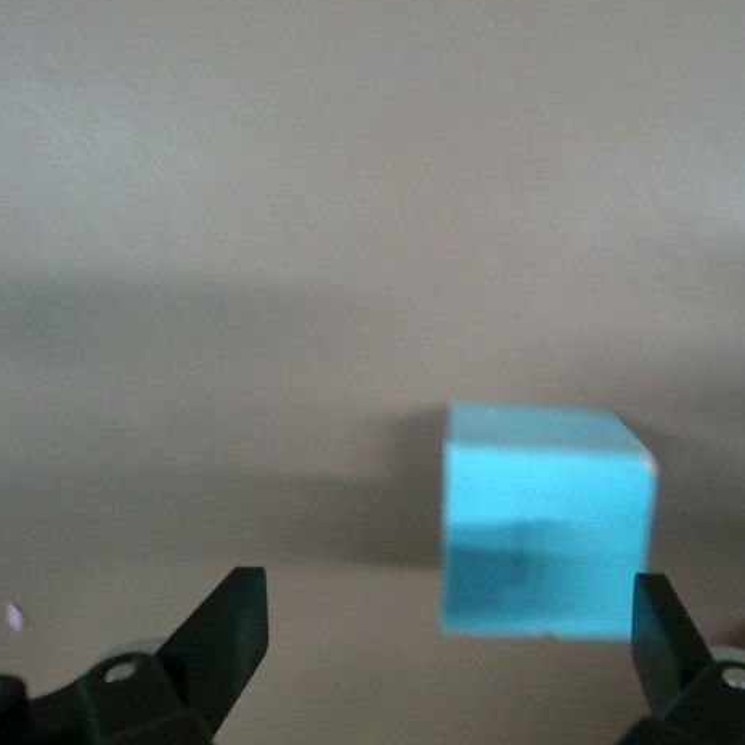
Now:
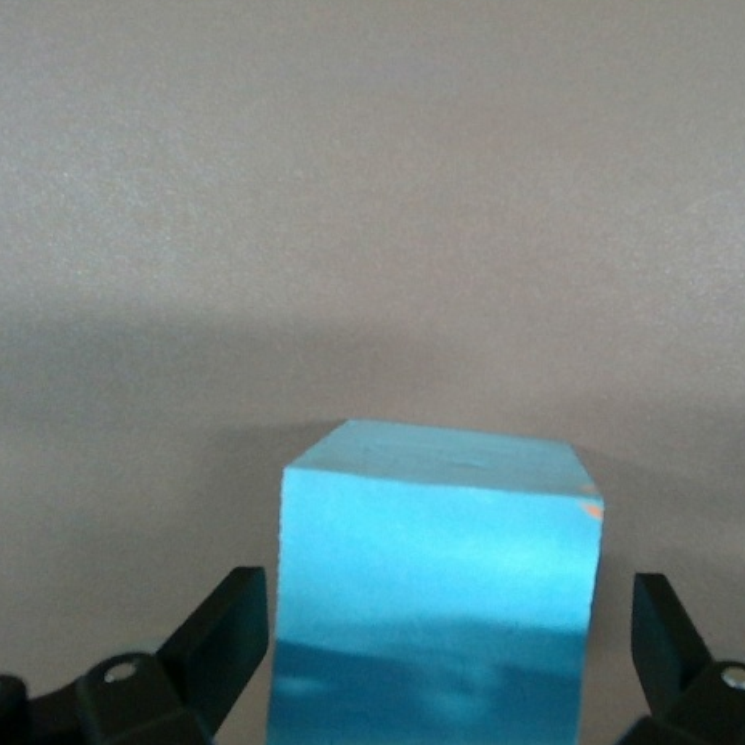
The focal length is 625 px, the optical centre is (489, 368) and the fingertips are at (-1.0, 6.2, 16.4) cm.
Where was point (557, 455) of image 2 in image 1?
[612, 426]
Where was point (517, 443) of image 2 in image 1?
[579, 421]
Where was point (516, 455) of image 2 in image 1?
[584, 427]
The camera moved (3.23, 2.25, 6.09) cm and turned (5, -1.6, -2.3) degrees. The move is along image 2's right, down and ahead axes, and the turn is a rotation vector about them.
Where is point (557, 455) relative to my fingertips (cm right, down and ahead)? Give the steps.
Match in image 1: (612, 426)
Lens distortion: small
With the camera's turn undone = (612, 426) rotated by (-5, 1.6, 2.3) degrees = (628, 487)
Shift in x = 628 - 557 = 71 px
Pixels from centre = 628 - 489 = 139 px
Depth = (focal length * move right - pixels from centre * move ahead) / shift = (625 * 3.23 - 139 * 6.09) / 71 = (2018.75 - 846.51) / 71 = 1172.24 / 71 = 16.5 cm
Right of the camera = (x - centre x) * depth / focal length = (557 - 489) * 16.5 / 625 = 1.8 cm
Down from the camera = (y - centre y) * depth / focal length = (455 - 368) * 16.5 / 625 = 2.3 cm
Offset = (right, down, depth) - fingertips = (1.8, 2.3, 16.5) - (-1.0, 6.2, 16.4) = (2.8, -3.9, 0.1) cm
Between the fingers? no
